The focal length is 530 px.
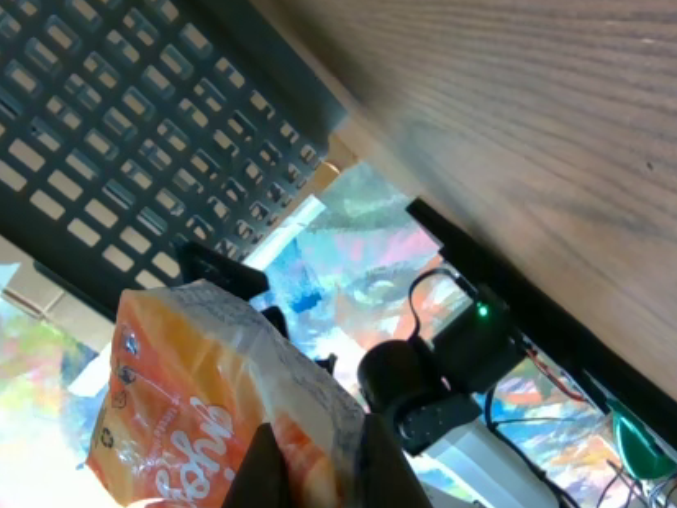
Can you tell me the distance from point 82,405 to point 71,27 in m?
0.854

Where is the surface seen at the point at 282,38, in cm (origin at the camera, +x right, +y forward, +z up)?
(-4.6, 43.7, 17.6)

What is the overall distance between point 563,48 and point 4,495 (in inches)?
51.37

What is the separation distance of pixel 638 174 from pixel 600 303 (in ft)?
0.484

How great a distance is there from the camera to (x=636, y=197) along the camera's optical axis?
12.4 cm

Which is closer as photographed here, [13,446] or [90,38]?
[90,38]

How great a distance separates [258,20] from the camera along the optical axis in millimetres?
429

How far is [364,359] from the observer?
0.484 metres

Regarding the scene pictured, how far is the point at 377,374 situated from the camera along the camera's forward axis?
458 mm

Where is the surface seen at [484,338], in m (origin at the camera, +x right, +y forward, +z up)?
(0.118, 0.437, -0.069)

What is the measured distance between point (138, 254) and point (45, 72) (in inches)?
6.33

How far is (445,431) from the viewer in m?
0.439

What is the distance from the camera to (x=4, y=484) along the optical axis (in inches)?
40.56

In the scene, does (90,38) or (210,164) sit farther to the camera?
(210,164)

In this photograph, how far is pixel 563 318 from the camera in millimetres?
377

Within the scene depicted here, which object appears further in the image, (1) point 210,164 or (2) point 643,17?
(1) point 210,164

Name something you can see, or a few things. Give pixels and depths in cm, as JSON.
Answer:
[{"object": "packet", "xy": [192, 415], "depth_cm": 10.4}]

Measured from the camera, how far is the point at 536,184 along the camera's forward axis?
181 millimetres
